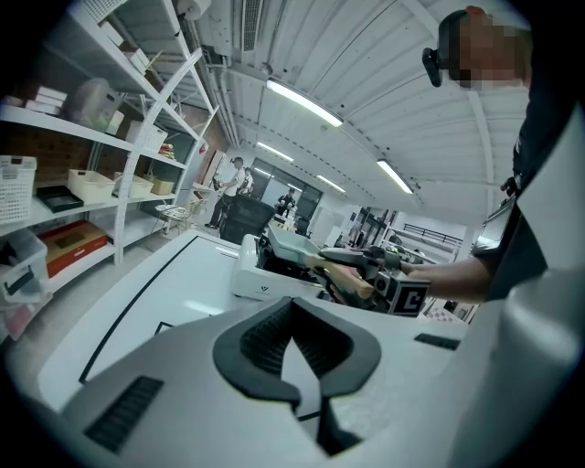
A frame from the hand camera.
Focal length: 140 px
<question>distance from camera to the stove at x=260, y=279?
(A) 8 cm
(B) 4 cm
(C) 27 cm
(D) 14 cm</question>
<answer>C</answer>
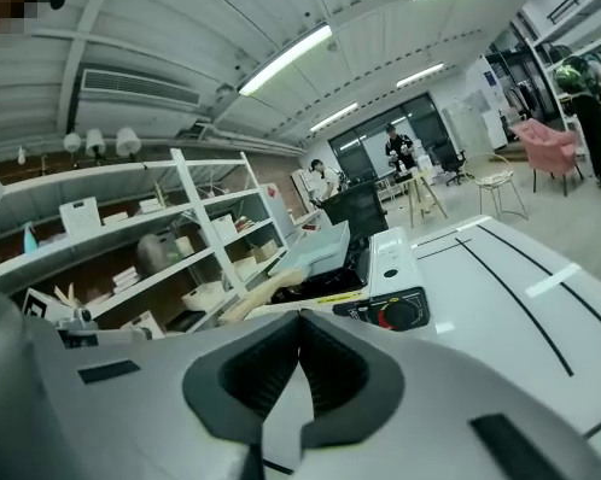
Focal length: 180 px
<question>distance from camera to the stove at x=397, y=269?
(A) 28 cm
(B) 60 cm</question>
<answer>A</answer>
